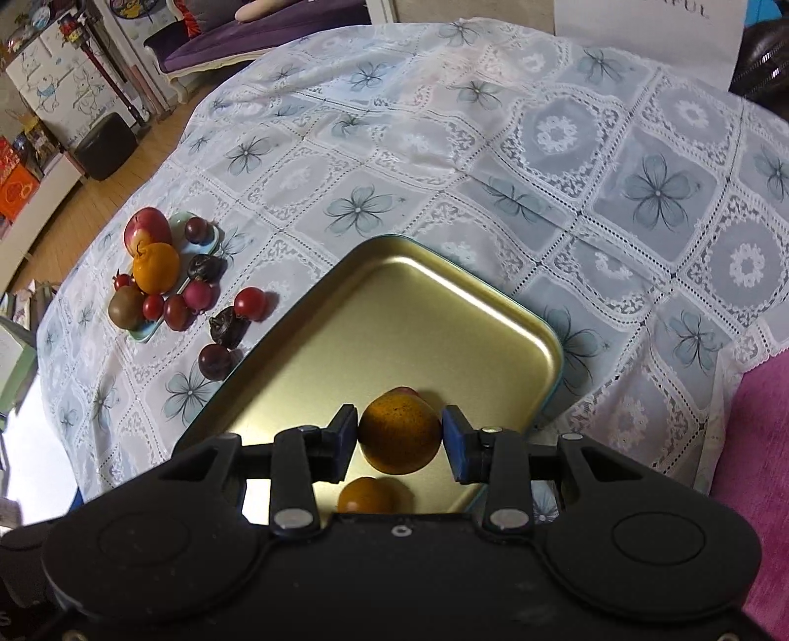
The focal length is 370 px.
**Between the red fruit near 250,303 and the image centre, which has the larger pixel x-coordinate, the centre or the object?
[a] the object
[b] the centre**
[b]

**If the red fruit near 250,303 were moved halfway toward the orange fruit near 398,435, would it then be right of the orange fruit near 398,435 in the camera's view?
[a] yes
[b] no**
[b]

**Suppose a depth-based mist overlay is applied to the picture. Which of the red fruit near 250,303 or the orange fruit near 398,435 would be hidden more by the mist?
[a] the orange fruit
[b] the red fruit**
[b]

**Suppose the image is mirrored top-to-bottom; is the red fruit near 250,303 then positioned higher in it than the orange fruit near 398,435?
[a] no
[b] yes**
[a]

